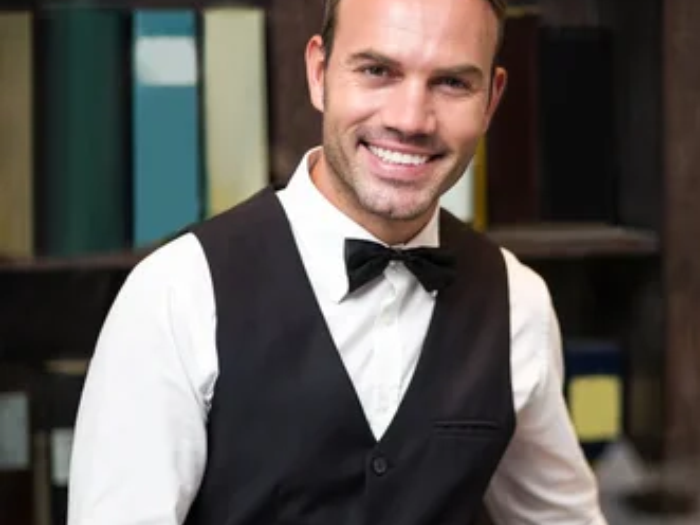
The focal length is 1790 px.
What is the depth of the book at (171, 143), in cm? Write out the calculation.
Edge pixels: (168, 10), (166, 237)
Physical size ~ 31.1 cm
Apparent size = sqrt((168 - 166)**2 + (237 - 10)**2) = 227 px
Depth = focal length * physical size / apparent size = 1790 * 31.1 / 227 = 245.2 cm
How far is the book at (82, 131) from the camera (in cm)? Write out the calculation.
Edge pixels: (82, 8), (82, 254)
Physical size ~ 33.4 cm
Apparent size = 254 - 8 = 246 px
Depth = focal length * physical size / apparent size = 1790 * 33.4 / 246 = 243.0 cm
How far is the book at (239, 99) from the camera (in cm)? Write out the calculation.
Edge pixels: (234, 8), (234, 205)
Physical size ~ 26.9 cm
Apparent size = 205 - 8 = 197 px
Depth = focal length * physical size / apparent size = 1790 * 26.9 / 197 = 244.4 cm
